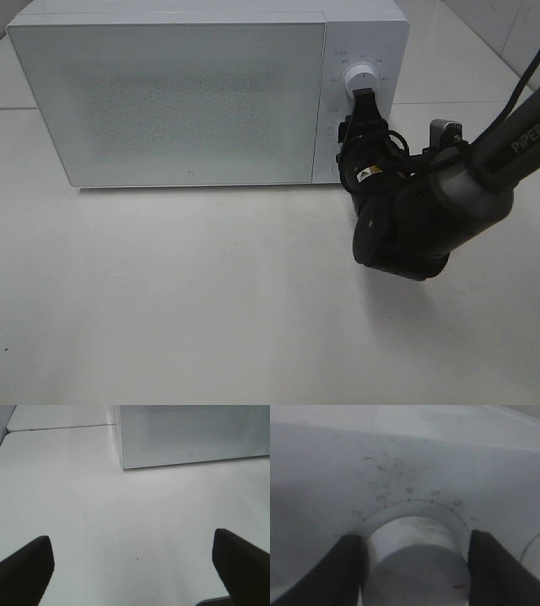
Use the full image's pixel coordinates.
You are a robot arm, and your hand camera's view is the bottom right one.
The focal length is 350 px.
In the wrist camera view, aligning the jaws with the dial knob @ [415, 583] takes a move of 0.0 centimeters to the right and 0.2 centimeters down.
